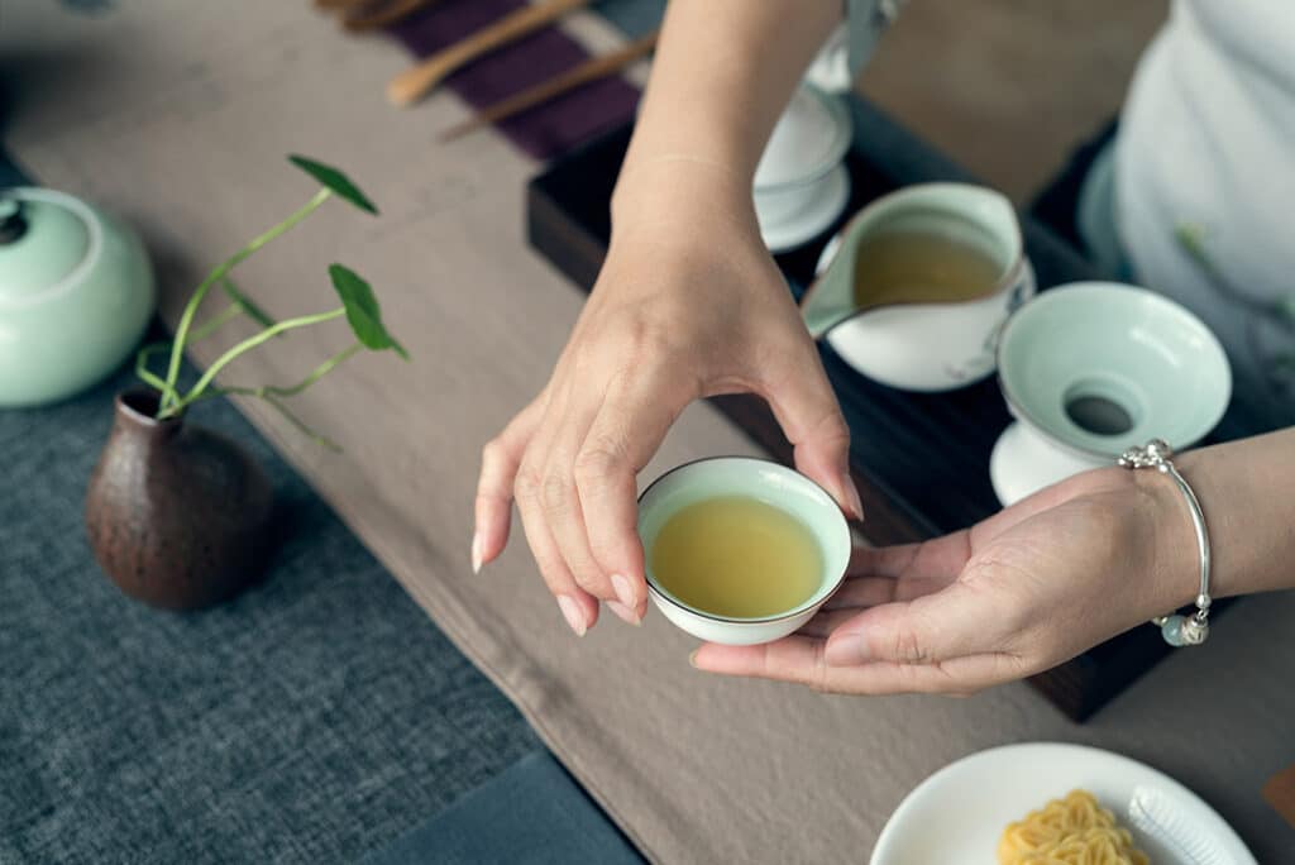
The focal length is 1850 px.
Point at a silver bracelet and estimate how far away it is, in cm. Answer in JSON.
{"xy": [1202, 615], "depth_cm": 65.7}
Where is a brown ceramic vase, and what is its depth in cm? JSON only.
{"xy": [176, 510], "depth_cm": 70.3}
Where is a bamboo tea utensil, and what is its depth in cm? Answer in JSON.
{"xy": [557, 85], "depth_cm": 94.1}
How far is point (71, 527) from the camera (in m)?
0.759
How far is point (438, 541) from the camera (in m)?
0.758
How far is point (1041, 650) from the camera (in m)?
0.640
